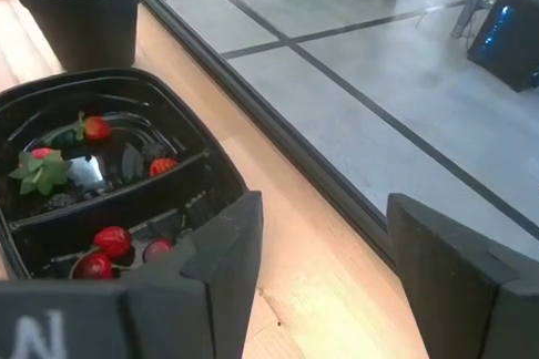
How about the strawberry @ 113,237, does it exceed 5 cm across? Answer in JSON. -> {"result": false}
